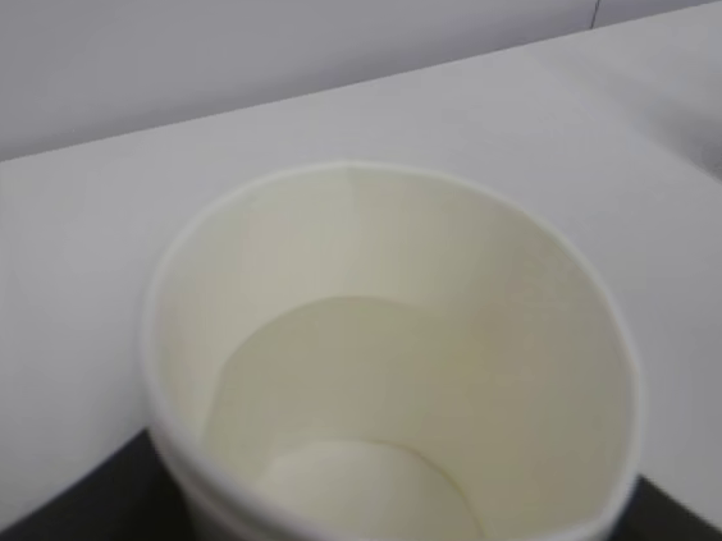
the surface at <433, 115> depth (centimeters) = 31.7
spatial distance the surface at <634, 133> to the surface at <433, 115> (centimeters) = 10.1
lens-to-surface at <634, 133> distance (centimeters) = 31.7
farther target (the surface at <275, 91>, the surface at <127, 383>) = surface at <275, 91>
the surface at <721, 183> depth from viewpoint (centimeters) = 28.8
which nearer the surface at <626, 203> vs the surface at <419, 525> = surface at <419, 525>
